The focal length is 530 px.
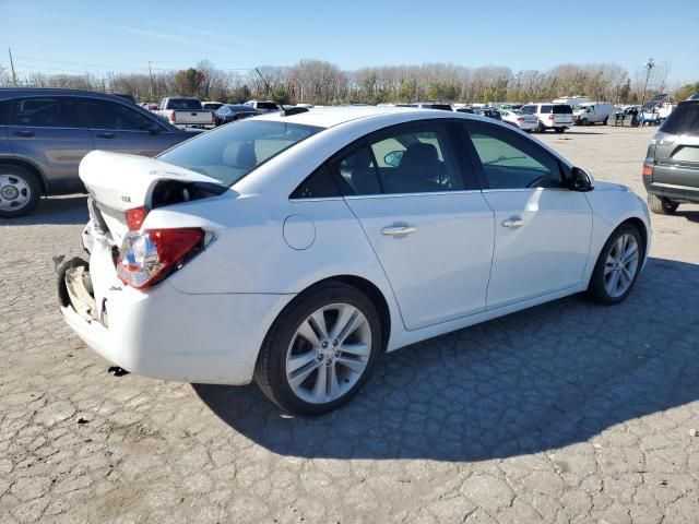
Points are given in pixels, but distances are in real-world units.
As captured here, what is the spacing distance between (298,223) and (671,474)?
216cm

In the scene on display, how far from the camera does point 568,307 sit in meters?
4.57

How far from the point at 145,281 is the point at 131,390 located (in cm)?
115

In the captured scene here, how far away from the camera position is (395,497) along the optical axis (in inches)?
94.1

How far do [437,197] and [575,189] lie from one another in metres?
1.36

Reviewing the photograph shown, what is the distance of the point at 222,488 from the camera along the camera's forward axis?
2.43 metres

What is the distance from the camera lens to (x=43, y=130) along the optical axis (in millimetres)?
8008

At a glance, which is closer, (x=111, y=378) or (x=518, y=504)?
(x=518, y=504)

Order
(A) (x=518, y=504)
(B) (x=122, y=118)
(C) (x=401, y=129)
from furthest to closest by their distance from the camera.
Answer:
(B) (x=122, y=118) → (C) (x=401, y=129) → (A) (x=518, y=504)

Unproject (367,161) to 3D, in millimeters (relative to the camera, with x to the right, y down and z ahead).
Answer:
(104, -581, 3076)

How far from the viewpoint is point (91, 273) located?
2918mm

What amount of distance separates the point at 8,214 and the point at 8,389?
5.82 m

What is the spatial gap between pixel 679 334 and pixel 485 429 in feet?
7.21

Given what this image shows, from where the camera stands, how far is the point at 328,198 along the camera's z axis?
9.32 feet

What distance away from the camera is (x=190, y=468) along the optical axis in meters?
2.56

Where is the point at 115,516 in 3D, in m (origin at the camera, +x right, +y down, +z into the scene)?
(-0.99, 1.07, 2.25)

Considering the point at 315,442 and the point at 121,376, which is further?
the point at 121,376

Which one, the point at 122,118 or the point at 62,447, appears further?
the point at 122,118

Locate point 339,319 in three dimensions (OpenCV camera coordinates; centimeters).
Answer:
(-6, 31, 292)

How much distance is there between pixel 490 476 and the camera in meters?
2.52

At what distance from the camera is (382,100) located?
69188 mm

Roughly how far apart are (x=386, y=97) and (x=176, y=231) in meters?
76.8

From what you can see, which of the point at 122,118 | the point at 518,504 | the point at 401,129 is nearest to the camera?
the point at 518,504
